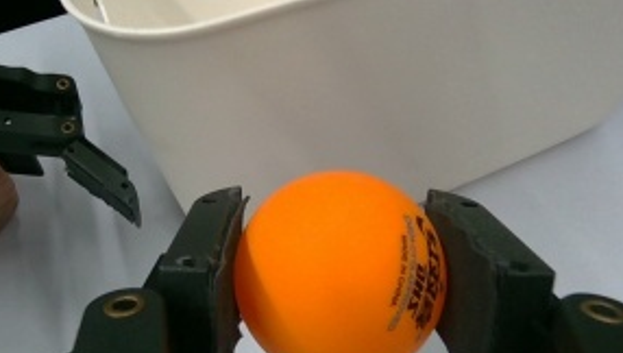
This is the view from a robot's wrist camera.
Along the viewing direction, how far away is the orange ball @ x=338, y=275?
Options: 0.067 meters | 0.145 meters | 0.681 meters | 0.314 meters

0.067 meters

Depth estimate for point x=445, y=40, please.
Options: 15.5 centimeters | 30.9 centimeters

15.5 centimeters

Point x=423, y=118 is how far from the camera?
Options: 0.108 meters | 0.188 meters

0.188 meters

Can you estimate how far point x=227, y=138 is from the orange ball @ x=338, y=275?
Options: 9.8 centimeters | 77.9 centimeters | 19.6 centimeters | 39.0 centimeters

9.8 centimeters

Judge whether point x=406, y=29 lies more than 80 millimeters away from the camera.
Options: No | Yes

Yes

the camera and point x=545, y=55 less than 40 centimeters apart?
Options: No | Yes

Yes

